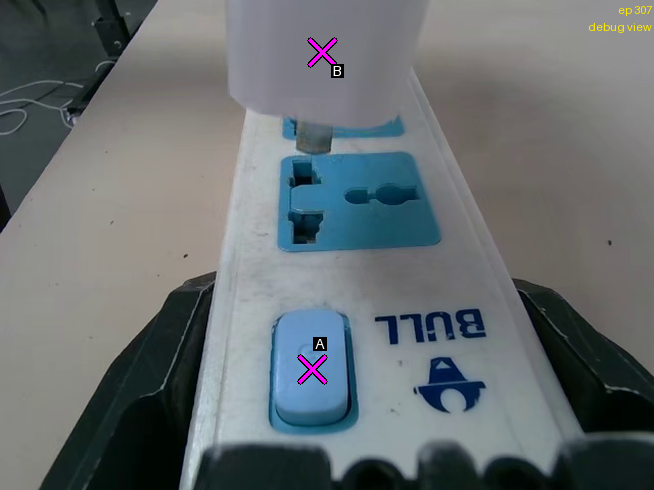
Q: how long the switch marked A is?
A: around 0.018 metres
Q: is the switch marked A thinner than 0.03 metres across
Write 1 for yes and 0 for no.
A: 1
